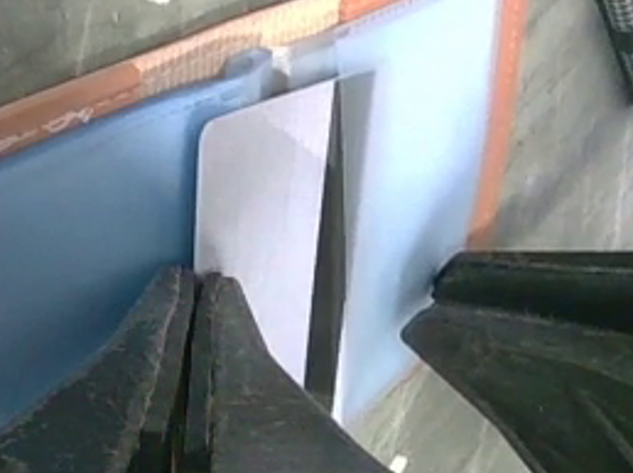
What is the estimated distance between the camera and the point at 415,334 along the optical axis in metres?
0.221

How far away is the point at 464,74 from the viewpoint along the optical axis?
0.205 meters

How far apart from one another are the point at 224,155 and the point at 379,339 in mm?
77

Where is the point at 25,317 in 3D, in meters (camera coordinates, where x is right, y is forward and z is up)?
(-0.042, 0.136, -0.012)

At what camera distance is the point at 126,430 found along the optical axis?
87 millimetres

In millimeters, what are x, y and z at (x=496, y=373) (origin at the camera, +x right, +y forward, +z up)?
(38, 208, -29)

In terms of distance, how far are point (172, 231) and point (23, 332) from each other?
2.9 cm

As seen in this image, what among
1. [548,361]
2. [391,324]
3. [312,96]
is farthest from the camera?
[391,324]

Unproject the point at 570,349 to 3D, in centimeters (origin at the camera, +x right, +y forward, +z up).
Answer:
(4.9, 19.1, -2.2)

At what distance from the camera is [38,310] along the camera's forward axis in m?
0.137

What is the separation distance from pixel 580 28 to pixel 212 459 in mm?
195

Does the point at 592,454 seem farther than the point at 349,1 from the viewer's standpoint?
Yes

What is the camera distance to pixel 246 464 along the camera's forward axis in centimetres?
8.0

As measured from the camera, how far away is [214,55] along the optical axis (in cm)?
15.0

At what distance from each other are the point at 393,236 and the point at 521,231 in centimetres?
6.8

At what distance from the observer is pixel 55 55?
0.419 feet

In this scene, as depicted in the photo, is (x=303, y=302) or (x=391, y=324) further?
(x=391, y=324)

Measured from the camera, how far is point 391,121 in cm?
19.0

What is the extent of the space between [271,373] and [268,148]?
2.59 inches

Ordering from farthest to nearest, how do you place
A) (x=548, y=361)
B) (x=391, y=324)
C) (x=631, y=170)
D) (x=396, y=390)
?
1. (x=631, y=170)
2. (x=396, y=390)
3. (x=391, y=324)
4. (x=548, y=361)

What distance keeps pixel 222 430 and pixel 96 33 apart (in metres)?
0.067

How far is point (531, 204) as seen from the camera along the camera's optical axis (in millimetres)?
261
